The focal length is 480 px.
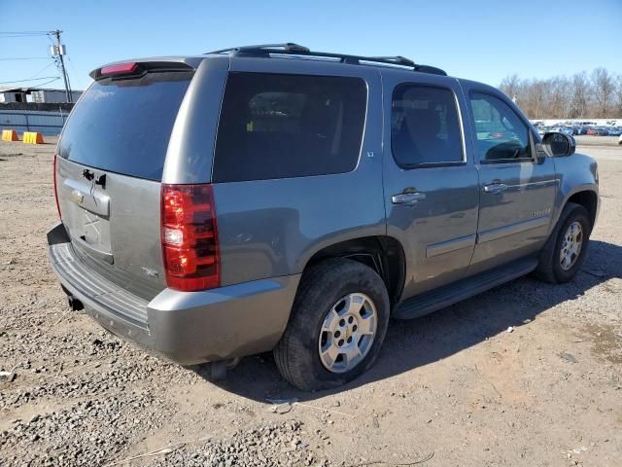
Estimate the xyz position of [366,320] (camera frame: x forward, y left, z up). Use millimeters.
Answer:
(3164, -365, -568)

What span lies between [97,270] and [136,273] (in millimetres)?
550

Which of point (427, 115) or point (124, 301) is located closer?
point (124, 301)

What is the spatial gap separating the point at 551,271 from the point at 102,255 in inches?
163

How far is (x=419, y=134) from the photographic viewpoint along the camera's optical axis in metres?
3.38

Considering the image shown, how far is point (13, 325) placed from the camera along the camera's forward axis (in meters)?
3.74

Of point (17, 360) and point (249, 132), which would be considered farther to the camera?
point (17, 360)

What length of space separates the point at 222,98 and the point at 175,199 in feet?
1.87

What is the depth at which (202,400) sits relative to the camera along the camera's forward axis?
2.91 metres

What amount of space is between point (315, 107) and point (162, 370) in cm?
196

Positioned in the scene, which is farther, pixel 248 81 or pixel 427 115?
pixel 427 115

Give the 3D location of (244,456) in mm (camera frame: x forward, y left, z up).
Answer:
(2449, 336, -1126)

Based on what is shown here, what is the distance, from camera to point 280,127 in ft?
8.71

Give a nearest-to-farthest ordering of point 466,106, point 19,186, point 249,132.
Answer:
1. point 249,132
2. point 466,106
3. point 19,186

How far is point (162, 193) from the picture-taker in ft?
7.55

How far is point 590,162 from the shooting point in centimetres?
501

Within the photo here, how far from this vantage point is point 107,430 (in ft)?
8.51

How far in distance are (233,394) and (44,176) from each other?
1161 cm

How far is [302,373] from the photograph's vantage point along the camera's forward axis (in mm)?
2904

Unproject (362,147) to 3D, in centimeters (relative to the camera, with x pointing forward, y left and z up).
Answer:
(296, -31, 53)

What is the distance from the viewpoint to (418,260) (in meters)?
3.34

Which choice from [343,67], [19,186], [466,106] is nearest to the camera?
[343,67]

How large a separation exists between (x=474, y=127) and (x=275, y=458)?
278cm
